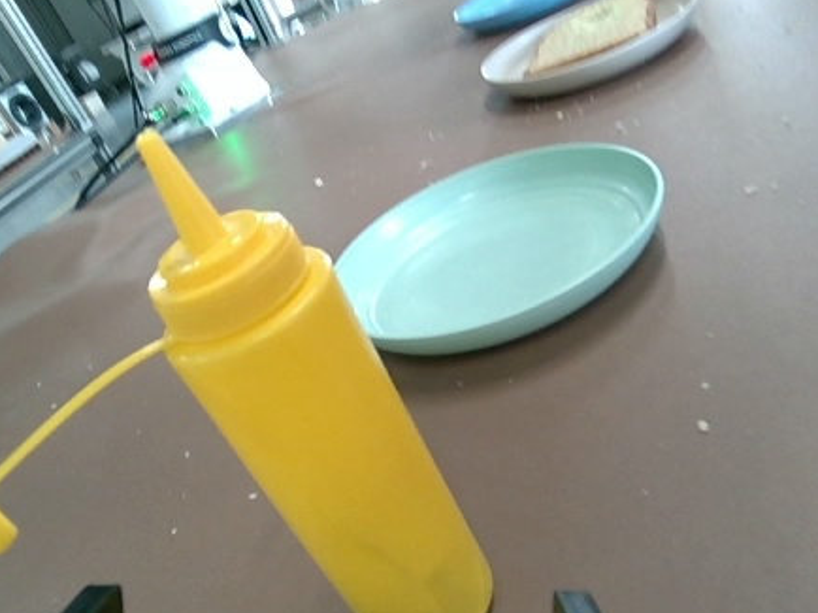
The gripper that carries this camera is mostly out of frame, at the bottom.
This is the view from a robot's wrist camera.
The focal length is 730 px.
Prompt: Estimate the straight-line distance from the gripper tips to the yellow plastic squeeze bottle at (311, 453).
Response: 39 millimetres.

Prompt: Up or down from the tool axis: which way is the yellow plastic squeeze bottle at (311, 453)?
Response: Up.

